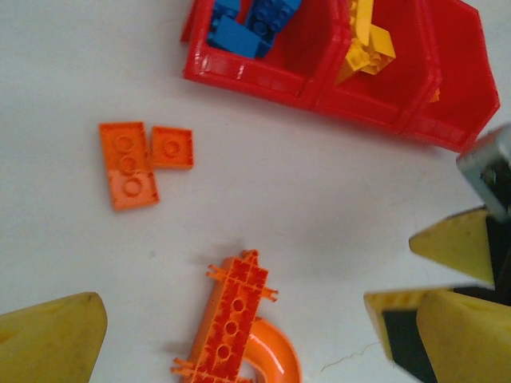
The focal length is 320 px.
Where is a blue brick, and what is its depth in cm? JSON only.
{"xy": [229, 36], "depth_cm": 26.7}
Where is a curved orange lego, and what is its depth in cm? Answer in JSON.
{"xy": [270, 353], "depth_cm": 23.9}
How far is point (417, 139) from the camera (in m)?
0.36
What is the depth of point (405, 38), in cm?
34.2
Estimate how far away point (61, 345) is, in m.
0.08
